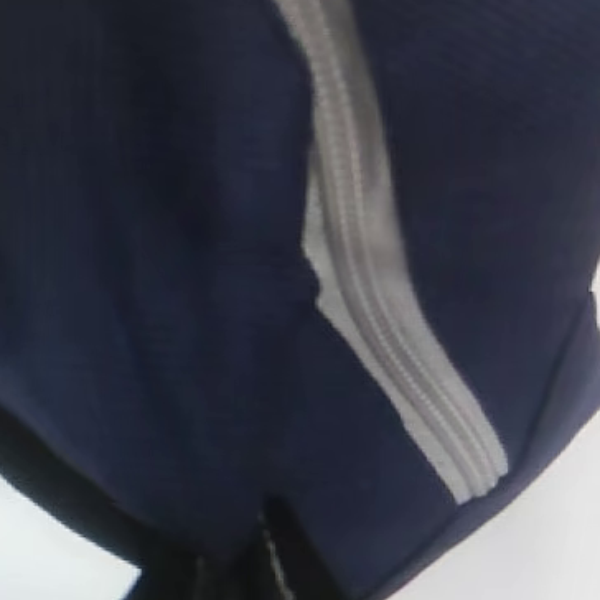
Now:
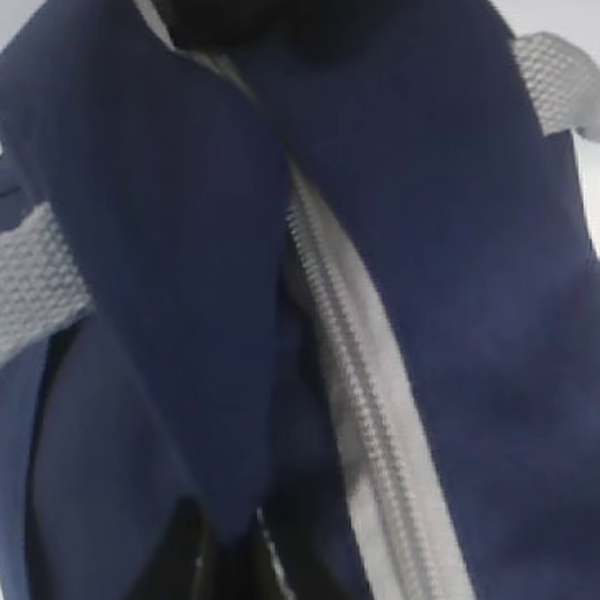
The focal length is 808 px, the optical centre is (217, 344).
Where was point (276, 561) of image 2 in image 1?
on the gripper
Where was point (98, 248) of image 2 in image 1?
out of view
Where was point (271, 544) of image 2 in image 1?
on the gripper
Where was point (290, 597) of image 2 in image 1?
on the gripper
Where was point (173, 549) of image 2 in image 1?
on the gripper
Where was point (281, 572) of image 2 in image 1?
on the gripper
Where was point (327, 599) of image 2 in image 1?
on the gripper
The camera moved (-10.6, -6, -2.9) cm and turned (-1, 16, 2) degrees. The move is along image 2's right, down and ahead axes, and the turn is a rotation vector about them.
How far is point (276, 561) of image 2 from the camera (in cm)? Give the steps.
Same point in image 1: it moves with the camera, so can't triangulate
Depth by eye ≈ 9.5 cm
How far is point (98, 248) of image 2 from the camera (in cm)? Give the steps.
Same point in image 1: out of view, so can't triangulate
Depth by eye ≈ 11.7 cm
